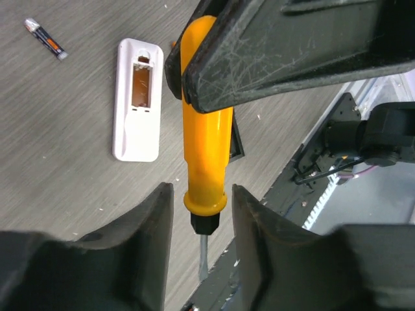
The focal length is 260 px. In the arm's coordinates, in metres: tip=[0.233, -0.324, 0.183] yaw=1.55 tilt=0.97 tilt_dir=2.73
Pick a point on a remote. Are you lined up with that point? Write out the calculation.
Remote: at (135, 123)
Where the gripper would land if lowered vertically: (133, 171)
Gap right in the picture ~ -0.003 m
Gap up in the picture ~ 0.053 m
Picture right, in the arm's axes = (cos(yaw), sin(yaw)) = (cos(1.55), sin(1.55)) = (0.021, 1.000)
Picture up, in the arm's axes = (-sin(yaw), cos(yaw)) = (-1.000, 0.021)
Move = gap right * picture right + gap up * picture up = -0.003 * (0.021, 1.000) + 0.053 * (-1.000, 0.021) = (-0.053, -0.002) m
Target = tip + move = (0.233, -0.324) + (-0.053, -0.002) = (0.180, -0.326) m
Distance to move = sqrt((-0.053)**2 + (-0.002)**2) = 0.053 m
Lined up (within 0.02 m)? 0.053 >= 0.02, so no
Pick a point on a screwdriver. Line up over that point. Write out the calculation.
Screwdriver: at (206, 149)
Where the gripper would land if lowered vertically: (133, 171)
Gap right in the picture ~ -0.025 m (as if seen from straight overhead; perspective puts the point's pixel right of the landing spot)
Gap up in the picture ~ 0.021 m
Picture right, in the arm's axes = (cos(yaw), sin(yaw)) = (cos(1.55), sin(1.55)) = (0.021, 1.000)
Picture up, in the arm's axes = (-sin(yaw), cos(yaw)) = (-1.000, 0.021)
Move = gap right * picture right + gap up * picture up = -0.025 * (0.021, 1.000) + 0.021 * (-1.000, 0.021) = (-0.022, -0.025) m
Target = tip + move = (0.233, -0.324) + (-0.022, -0.025) = (0.211, -0.349) m
Distance to move = sqrt((-0.022)**2 + (-0.025)**2) = 0.033 m
Lined up before the move (within 0.02 m)? 0.033 >= 0.02, so no
